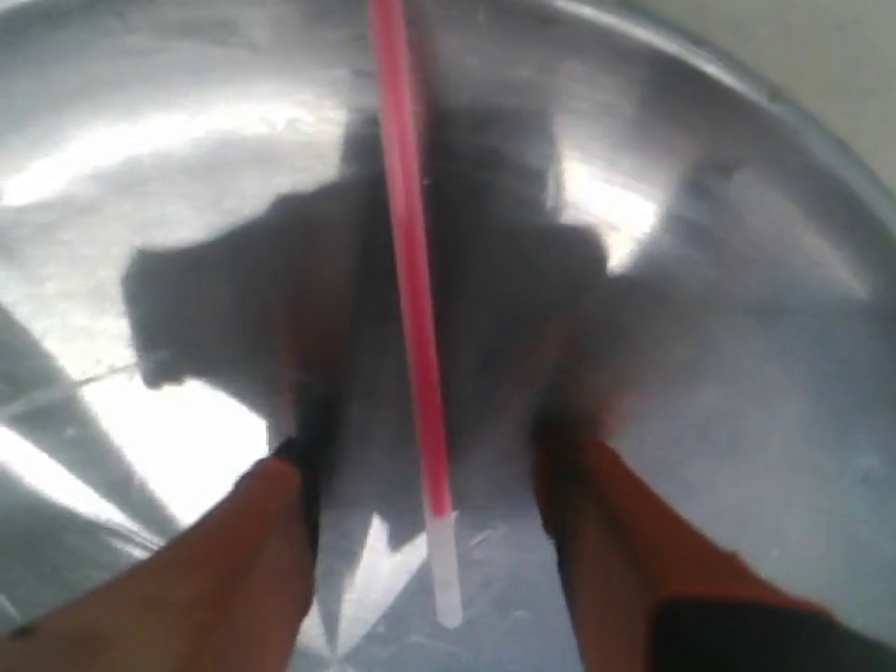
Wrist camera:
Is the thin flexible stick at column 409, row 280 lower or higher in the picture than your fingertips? higher
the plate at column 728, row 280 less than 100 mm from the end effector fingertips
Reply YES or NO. YES
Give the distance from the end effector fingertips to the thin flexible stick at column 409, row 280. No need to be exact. approximately 4 cm
